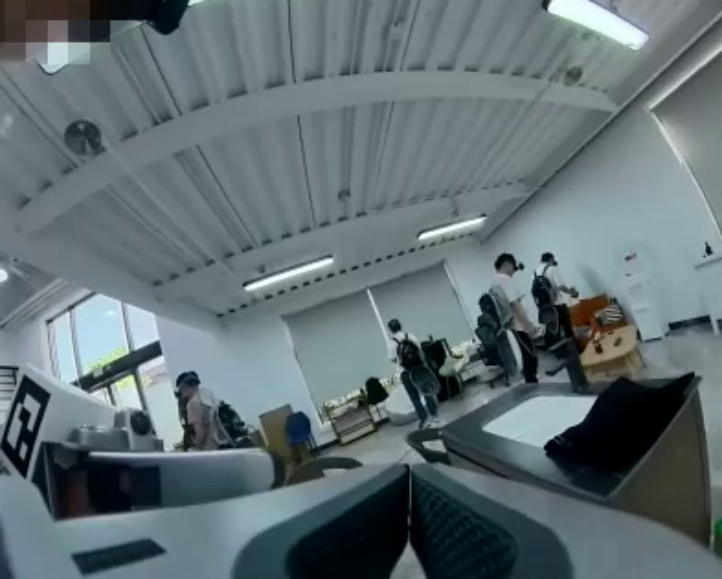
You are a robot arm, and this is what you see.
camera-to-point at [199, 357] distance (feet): 16.1
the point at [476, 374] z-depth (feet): 15.5
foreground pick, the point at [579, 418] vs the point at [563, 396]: point at [579, 418]
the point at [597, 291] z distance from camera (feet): 10.4
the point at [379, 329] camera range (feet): 17.3
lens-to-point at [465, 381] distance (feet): 15.9
